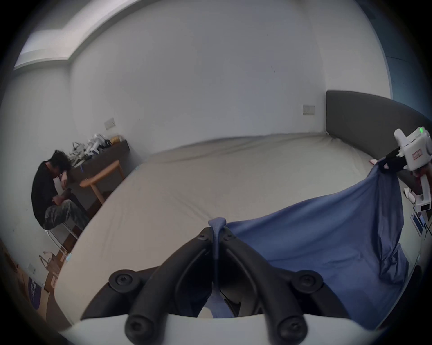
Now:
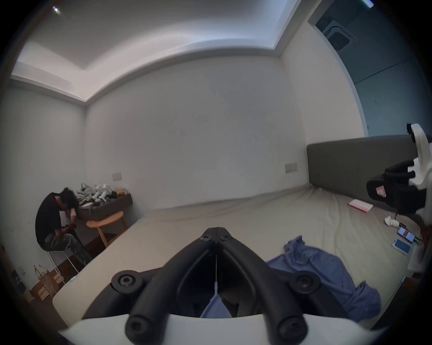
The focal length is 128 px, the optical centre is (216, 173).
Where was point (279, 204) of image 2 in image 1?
[299, 145]
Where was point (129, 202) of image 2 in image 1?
[125, 150]
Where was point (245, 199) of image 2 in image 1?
[259, 137]
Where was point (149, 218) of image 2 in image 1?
[149, 162]
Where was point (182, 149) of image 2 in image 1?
[185, 79]
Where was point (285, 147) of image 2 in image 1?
[303, 87]
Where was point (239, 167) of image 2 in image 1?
[253, 101]
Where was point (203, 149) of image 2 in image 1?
[210, 79]
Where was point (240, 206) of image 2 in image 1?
[255, 143]
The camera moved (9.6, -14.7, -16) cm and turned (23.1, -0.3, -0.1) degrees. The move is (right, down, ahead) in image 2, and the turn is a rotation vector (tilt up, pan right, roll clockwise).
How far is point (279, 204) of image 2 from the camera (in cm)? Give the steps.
Match in image 1: (299, 145)
Lens distortion: too large to triangulate
Depth ≈ 102.4 cm
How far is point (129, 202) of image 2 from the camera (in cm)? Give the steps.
Match in image 1: (125, 150)
Lens distortion: too large to triangulate
Depth ≈ 134.0 cm
